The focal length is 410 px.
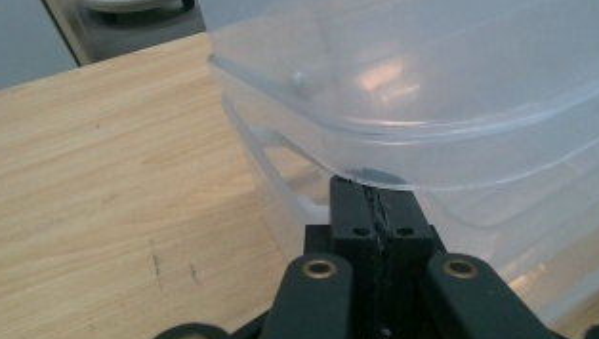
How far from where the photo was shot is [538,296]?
242 mm

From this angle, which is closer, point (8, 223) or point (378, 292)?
point (378, 292)

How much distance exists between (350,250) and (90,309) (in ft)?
0.749

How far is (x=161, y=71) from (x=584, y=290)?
0.406 metres

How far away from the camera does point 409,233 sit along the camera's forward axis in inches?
3.31

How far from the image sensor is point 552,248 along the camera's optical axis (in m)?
0.259

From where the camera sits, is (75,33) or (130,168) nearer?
(130,168)

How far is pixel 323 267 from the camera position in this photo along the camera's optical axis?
0.076m

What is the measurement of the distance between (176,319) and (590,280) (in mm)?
250

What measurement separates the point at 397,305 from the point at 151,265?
0.223 meters

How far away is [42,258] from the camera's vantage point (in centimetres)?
28.2

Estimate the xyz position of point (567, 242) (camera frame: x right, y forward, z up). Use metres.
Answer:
(0.178, 0.263, -0.049)

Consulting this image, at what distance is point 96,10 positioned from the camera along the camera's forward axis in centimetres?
185.6

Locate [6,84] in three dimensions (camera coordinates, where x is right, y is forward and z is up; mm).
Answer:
(-866, 1262, 251)

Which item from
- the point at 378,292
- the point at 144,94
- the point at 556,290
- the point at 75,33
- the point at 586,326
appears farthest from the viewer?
the point at 75,33

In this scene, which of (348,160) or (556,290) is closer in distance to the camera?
(348,160)

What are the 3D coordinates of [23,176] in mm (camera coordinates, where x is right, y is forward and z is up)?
(-219, 337, -5)

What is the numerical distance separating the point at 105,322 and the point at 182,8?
5.903 ft

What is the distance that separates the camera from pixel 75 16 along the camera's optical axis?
4.954 ft

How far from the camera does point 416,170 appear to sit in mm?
115

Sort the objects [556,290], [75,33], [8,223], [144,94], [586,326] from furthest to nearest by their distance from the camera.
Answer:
[75,33], [144,94], [8,223], [556,290], [586,326]

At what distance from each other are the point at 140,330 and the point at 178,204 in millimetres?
93

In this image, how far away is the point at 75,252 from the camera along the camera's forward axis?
11.13 inches
